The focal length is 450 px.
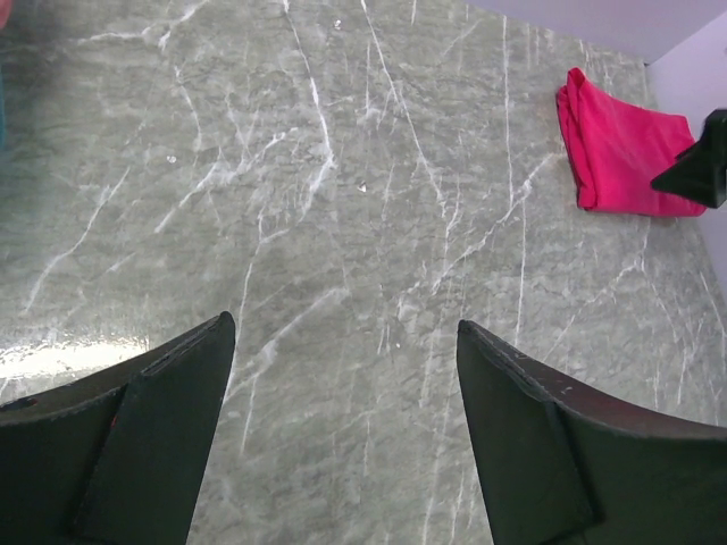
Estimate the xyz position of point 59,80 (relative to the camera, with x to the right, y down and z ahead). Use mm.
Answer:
(-241, -156, 350)

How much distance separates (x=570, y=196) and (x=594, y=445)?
590 mm

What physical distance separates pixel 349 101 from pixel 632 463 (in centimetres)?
46.6

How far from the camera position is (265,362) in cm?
35.9

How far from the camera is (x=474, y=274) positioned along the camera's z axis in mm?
477

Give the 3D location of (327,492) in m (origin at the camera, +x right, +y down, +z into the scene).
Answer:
(-0.027, 0.173, 0.352)

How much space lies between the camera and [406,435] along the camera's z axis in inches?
15.50

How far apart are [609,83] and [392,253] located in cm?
53.6

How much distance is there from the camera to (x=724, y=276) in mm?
687

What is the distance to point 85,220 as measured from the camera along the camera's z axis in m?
0.331

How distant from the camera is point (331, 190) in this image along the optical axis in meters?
0.429

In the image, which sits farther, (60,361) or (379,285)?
(379,285)

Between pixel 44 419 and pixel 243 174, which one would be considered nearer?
pixel 44 419

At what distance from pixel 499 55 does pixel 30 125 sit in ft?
1.796

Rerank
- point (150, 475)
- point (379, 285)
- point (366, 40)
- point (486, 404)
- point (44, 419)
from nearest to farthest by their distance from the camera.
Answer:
point (44, 419) < point (150, 475) < point (486, 404) < point (379, 285) < point (366, 40)

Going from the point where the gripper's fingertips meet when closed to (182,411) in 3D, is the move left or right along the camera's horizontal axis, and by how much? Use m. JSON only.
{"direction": "left", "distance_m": 0.038}

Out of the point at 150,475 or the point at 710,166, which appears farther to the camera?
the point at 710,166

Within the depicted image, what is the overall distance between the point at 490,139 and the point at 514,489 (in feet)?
1.692

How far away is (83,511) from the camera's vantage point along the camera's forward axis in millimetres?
72

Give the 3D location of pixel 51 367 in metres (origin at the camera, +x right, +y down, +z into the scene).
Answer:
(-0.210, 0.062, 0.298)

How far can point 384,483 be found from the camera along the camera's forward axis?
374mm

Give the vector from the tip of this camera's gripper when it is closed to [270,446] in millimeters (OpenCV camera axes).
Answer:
(-65, 115, 194)

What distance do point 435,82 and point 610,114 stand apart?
0.274 meters

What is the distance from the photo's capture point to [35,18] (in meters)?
0.355

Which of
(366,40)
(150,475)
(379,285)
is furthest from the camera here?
(366,40)

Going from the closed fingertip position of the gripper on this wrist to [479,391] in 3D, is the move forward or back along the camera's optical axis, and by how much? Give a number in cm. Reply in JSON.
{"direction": "back", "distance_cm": 2.7}

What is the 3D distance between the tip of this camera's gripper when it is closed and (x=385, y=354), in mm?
264
